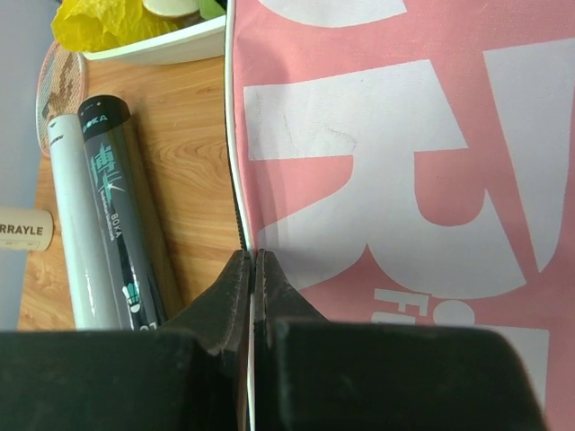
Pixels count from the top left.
For the spot at pixel 142,316 and the spot at pixel 518,224, which is farther from the camera? Reply in plain English.
Answer:
The spot at pixel 142,316.
How far off is the spot at pixel 171,35 from whoever took this picture? Reply in plain English.
Answer:
33.9 centimeters from the camera.
please estimate depth for the spot at pixel 385,265
Reply in plain English.
Answer:
Roughly 17.3 centimeters from the viewpoint.
